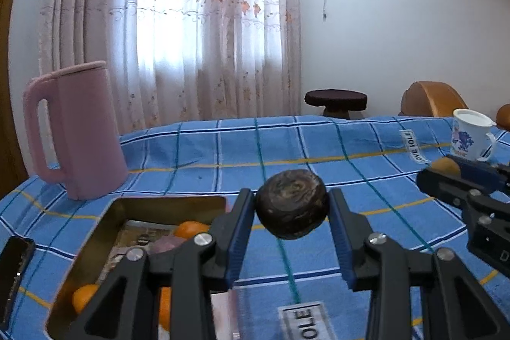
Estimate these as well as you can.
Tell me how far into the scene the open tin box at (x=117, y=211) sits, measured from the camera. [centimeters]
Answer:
Its depth is about 21.0 cm.
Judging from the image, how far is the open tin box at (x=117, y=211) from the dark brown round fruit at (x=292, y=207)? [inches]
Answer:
Roughly 9.3 in.
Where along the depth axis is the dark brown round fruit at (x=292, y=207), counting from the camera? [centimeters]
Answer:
The depth is 10.7 cm.
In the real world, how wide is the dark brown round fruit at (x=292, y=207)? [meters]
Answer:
Close to 0.037 m.
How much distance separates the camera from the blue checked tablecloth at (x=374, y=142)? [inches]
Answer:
Around 17.4 in.
